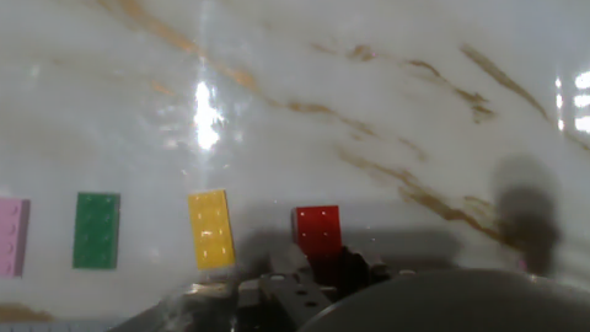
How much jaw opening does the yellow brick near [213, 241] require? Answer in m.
0.015

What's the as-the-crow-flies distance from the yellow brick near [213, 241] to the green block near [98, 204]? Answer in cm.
5.0

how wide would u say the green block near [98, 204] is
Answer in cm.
1.7

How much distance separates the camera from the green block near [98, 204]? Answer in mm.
232

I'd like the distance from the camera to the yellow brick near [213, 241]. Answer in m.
0.233

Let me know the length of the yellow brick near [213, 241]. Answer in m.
0.032

